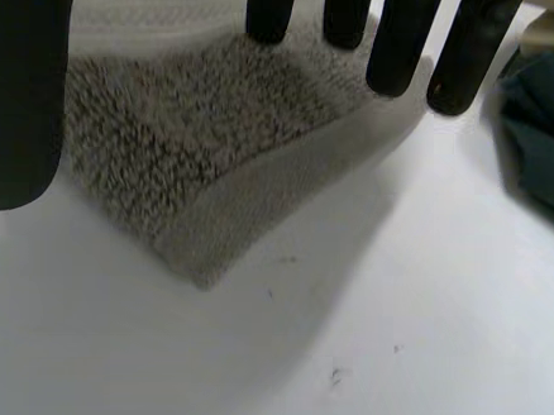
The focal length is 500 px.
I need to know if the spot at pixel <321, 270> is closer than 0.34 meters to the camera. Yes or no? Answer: yes
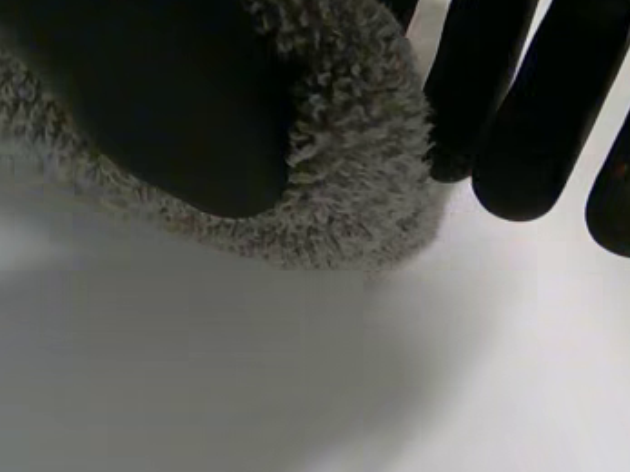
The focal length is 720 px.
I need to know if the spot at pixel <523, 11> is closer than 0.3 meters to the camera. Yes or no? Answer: yes
